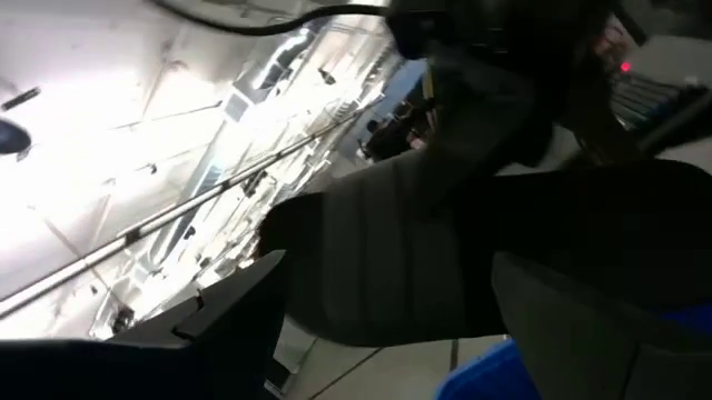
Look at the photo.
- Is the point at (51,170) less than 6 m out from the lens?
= yes
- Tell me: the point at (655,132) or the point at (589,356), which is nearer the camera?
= point at (589,356)
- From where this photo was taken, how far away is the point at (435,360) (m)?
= 2.7
